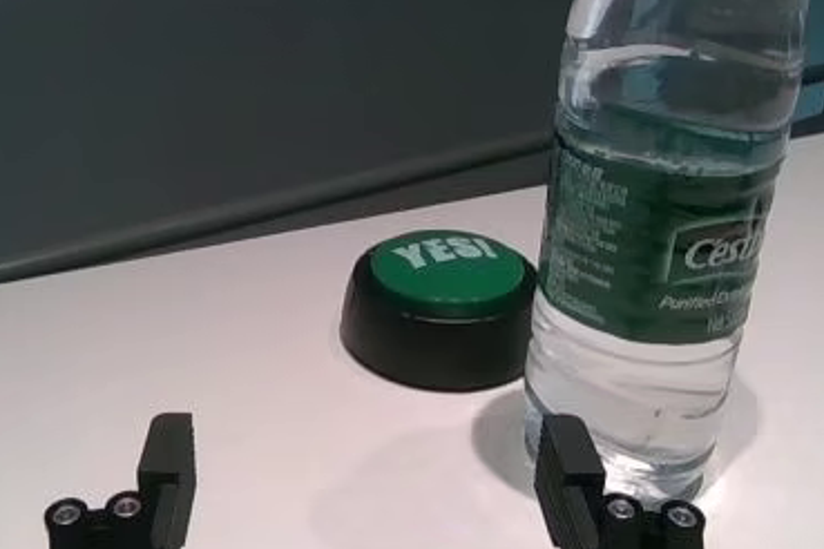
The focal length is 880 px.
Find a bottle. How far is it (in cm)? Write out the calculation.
Pixel: (682, 59)
Edge pixels: (560, 93), (790, 124)
Apparent size = sqrt((790 - 560)**2 + (124 - 93)**2) = 232 px
Physical size ~ 5.9 cm
Depth = focal length * physical size / apparent size = 880 * 5.9 / 232 = 22.4 cm
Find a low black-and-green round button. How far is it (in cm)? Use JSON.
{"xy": [441, 297], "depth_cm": 33.8}
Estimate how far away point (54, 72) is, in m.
0.84
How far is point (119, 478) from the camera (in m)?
0.30
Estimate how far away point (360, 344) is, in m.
0.36
